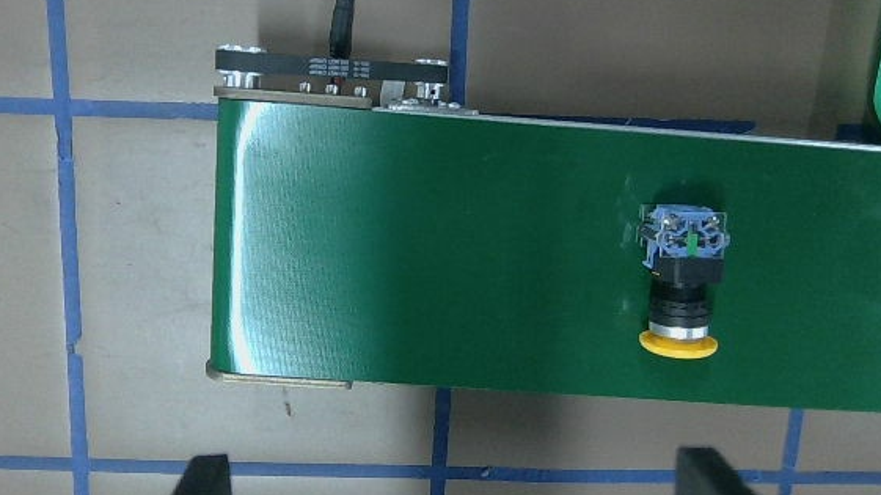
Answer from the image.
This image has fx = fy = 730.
**Question:** remaining fingertip advance to the yellow button at <682, 280> in mm? Number only.
**Answer:** 219

**Question:** how far left-right is the yellow button at <682, 280> relative to the hand
I need it in mm.
**Answer:** right 137

